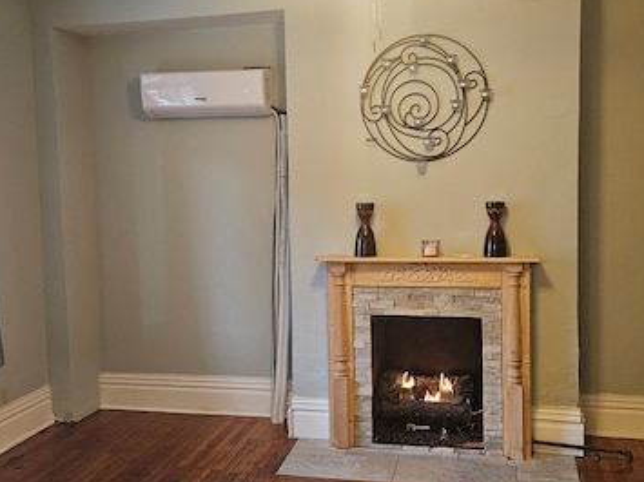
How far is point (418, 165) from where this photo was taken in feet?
11.6

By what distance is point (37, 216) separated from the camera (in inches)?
158

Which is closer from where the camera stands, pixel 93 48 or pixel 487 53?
pixel 487 53

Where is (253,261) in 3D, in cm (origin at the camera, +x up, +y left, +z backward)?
(-11, 38, -414)

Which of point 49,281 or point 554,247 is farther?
point 49,281

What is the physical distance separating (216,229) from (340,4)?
4.53ft

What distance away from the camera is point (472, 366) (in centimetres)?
365

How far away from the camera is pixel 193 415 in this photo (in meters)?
4.21

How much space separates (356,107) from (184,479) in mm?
1856

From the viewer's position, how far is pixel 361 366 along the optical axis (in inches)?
141

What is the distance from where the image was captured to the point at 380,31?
3528mm

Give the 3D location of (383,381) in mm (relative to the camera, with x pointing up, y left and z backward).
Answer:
(-687, -301, -3718)

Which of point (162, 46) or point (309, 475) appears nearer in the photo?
point (309, 475)

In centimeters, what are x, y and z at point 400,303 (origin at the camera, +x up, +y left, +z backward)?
(-29, -36, -352)

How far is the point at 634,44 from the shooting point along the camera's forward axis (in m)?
3.55

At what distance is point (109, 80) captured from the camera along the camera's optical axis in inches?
166

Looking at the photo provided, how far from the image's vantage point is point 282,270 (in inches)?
157

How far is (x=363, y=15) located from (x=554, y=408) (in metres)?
2.03

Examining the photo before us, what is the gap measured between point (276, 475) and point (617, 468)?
4.91ft

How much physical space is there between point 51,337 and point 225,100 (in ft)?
5.20

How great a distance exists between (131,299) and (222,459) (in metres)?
1.21
